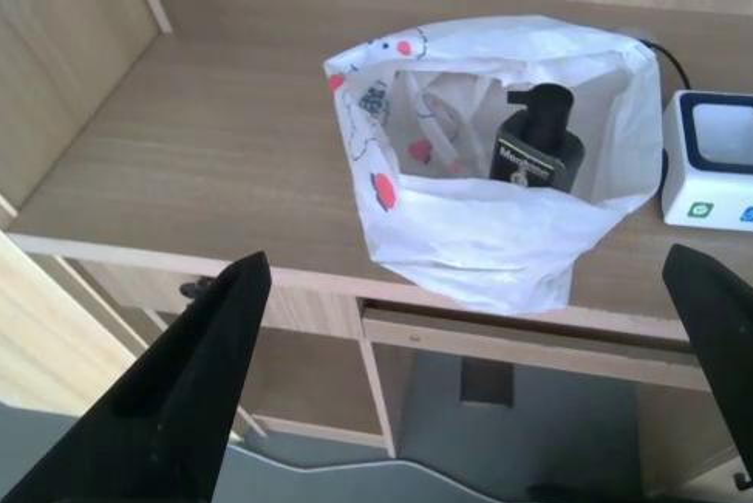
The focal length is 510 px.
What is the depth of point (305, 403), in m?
0.986
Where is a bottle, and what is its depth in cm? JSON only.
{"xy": [538, 152], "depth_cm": 37.3}
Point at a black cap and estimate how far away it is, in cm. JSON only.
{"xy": [549, 99], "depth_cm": 35.2}
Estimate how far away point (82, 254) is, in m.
0.461
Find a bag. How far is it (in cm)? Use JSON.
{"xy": [484, 239], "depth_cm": 35.7}
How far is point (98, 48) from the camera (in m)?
0.540
